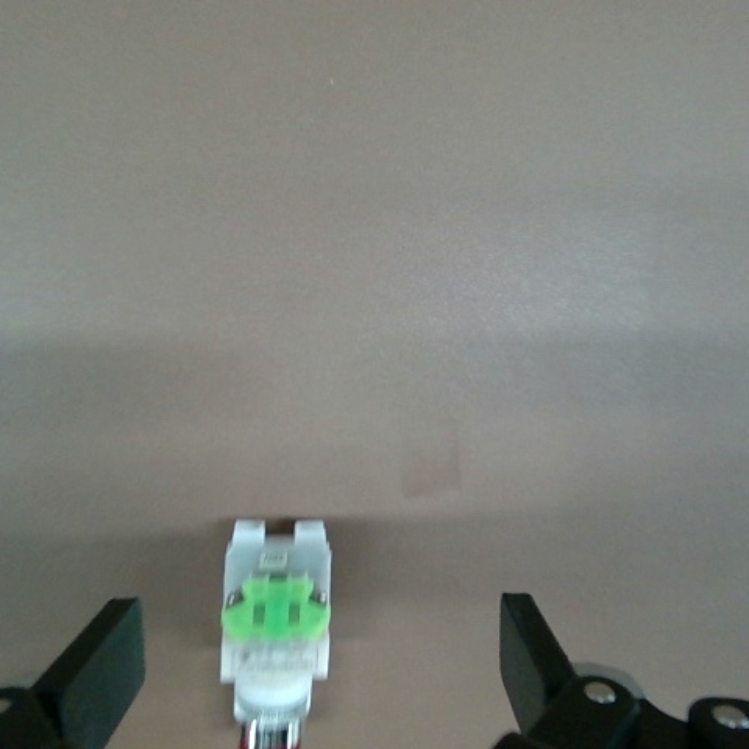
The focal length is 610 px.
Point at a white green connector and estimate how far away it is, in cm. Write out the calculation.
Pixel: (272, 623)
Opposite edges: (222, 634), (330, 634)
Apparent size = 330 - 222 = 108 px
True size: about 3.7 cm
Depth = focal length * true size / apparent size = 610 * 3.7 / 108 = 20.9 cm
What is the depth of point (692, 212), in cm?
24.5
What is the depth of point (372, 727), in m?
0.239
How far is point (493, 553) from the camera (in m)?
0.241
